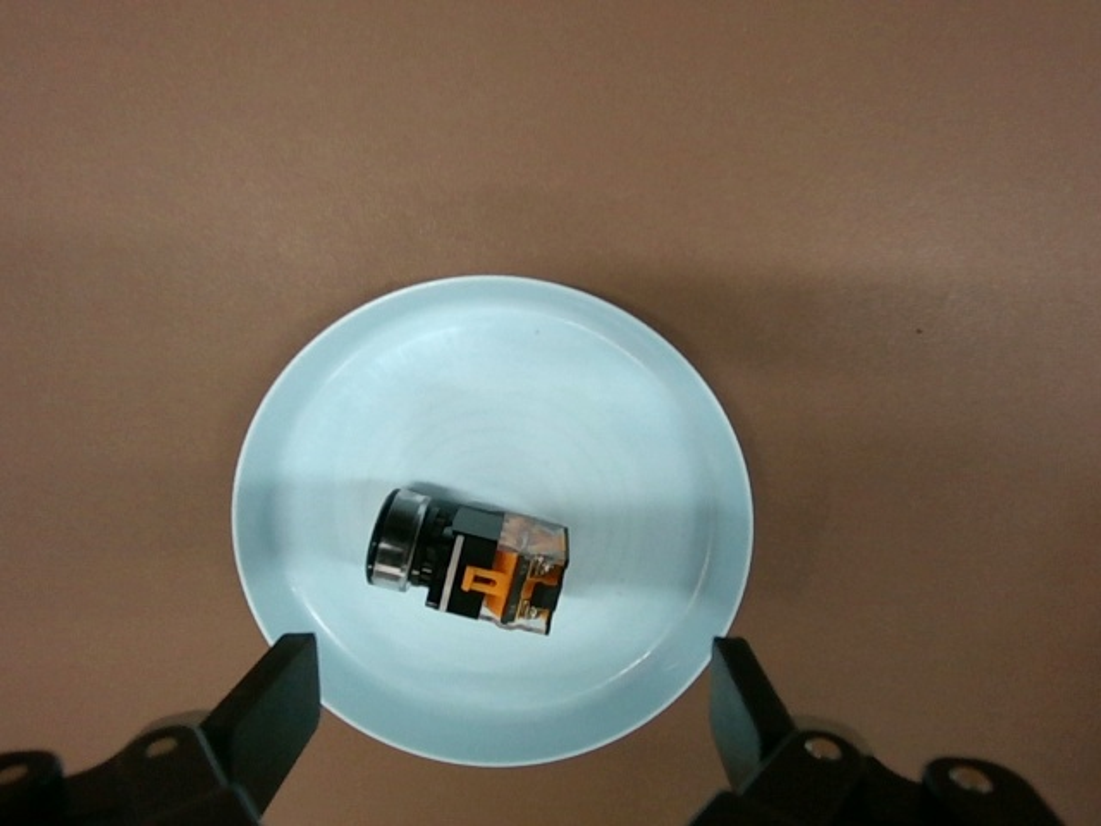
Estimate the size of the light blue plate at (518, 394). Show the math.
Physical size ~ 18.6 cm
Edges: (233, 521), (750, 521)
Apparent size = 750 - 233 = 517 px
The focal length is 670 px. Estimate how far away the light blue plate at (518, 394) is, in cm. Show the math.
Distance = focal length * physical size / apparent size = 670 * 18.6 / 517 = 24.1 cm
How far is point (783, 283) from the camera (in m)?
0.239
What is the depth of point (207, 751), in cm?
10.4
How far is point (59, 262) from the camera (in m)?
0.234
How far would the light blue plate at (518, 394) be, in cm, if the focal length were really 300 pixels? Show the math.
Distance = focal length * physical size / apparent size = 300 * 18.6 / 517 = 10.8 cm
